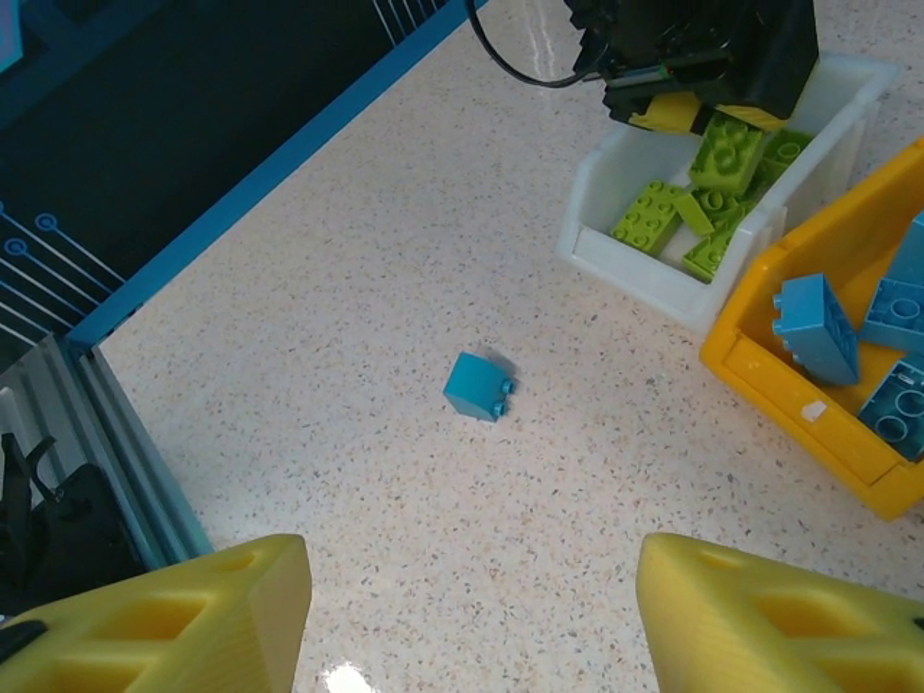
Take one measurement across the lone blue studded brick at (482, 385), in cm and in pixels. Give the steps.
Physical span ≈ 4.3 cm
Edges: (450, 372), (509, 396)
Apparent span = sqrt((509 - 450)^2 + (396 - 372)^2) = 64 px
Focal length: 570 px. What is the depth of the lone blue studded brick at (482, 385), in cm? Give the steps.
Distance from the camera = focal length * physical span / apparent span = 570 * 4.3 / 64 = 38.3 cm
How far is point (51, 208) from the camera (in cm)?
55.1
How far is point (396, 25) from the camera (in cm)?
69.0
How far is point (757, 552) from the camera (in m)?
0.286
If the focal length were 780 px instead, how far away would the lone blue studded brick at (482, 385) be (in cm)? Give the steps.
Distance from the camera = focal length * physical span / apparent span = 780 * 4.3 / 64 = 52.4 cm
